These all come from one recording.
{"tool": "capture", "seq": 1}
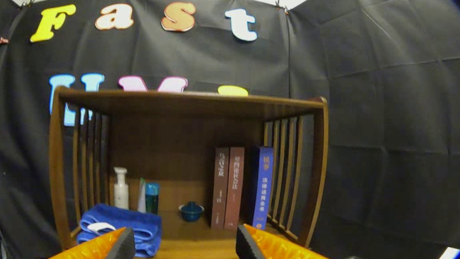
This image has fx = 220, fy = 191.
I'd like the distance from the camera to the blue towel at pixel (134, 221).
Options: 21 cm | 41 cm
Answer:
41 cm
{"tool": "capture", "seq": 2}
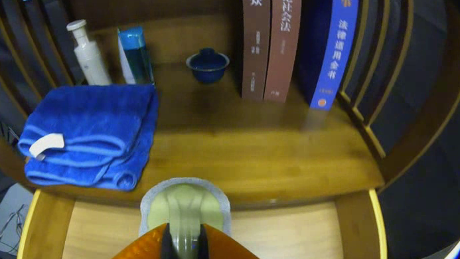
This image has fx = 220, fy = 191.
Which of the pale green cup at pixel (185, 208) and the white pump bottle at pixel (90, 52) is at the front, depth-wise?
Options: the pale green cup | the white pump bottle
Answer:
the pale green cup
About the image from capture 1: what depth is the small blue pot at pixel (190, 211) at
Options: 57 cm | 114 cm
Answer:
57 cm
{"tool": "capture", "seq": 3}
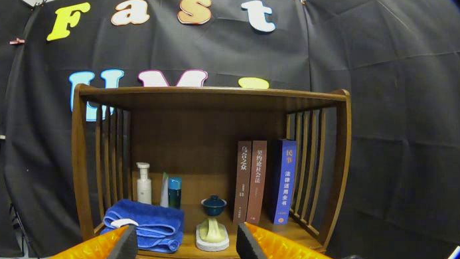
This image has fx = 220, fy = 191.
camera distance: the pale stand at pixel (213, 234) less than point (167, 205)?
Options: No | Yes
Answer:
Yes
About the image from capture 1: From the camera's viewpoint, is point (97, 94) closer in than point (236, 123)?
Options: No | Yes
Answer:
Yes
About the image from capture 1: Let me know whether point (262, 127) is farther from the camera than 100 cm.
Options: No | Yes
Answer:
No
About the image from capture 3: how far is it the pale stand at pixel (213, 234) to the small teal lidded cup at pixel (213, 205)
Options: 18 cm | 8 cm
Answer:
18 cm
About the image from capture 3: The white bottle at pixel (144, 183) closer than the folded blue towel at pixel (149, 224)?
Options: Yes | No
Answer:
No
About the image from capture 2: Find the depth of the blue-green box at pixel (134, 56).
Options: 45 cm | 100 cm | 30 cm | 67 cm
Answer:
30 cm
